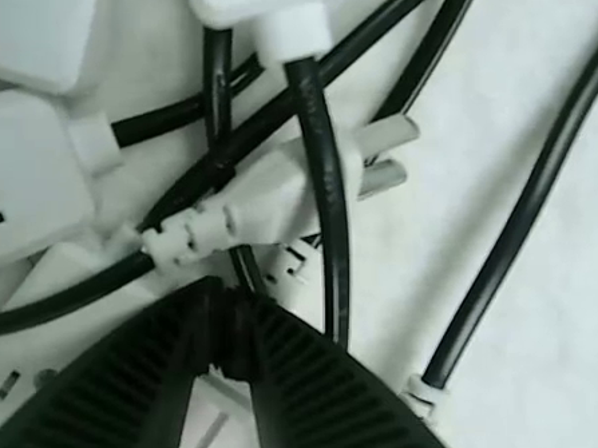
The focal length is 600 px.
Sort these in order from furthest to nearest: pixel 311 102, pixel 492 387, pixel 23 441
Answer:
1. pixel 492 387
2. pixel 311 102
3. pixel 23 441

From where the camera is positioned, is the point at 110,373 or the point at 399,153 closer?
the point at 110,373

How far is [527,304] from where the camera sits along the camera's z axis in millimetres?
142

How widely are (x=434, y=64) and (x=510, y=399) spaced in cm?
8.0

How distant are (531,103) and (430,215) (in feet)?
0.10

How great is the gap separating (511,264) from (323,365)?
0.168 feet

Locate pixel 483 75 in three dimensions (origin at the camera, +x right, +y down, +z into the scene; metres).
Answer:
(0.039, -0.031, 0.129)

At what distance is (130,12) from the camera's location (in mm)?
121

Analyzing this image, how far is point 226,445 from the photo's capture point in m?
0.14

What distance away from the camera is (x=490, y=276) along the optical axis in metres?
0.13

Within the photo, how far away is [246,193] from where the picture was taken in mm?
120

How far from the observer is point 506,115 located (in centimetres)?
13.1

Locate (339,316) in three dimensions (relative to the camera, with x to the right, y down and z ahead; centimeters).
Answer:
(0.8, 1.8, 11.8)

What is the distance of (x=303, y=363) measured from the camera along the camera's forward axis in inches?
4.19

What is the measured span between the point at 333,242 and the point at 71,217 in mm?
52

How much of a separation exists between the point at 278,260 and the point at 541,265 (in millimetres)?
59

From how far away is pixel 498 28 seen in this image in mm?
127

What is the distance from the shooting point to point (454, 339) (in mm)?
135

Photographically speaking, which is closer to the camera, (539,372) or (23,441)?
(23,441)

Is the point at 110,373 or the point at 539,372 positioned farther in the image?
the point at 539,372

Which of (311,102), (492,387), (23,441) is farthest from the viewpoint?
(492,387)

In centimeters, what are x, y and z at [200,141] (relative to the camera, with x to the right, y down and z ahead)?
(-2.1, -1.8, 12.9)
